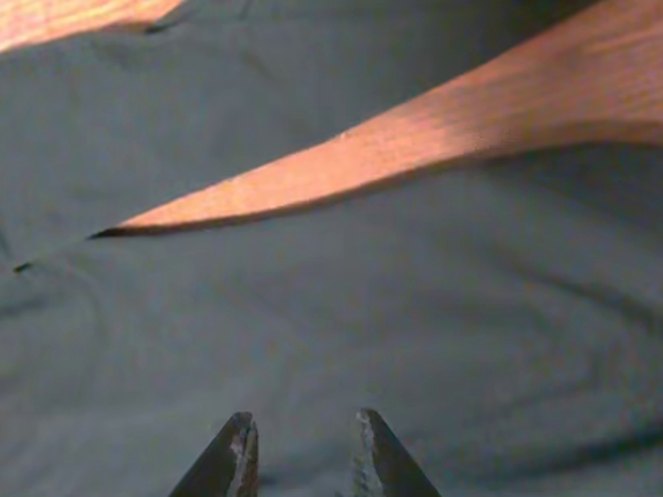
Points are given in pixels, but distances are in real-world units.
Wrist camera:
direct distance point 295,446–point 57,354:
14 cm
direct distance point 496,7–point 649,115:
7 cm
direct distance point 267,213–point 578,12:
15 cm
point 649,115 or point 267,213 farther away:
Point 267,213
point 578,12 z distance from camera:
20 cm
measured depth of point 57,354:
27 cm
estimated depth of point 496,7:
21 cm
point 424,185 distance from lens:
22 cm
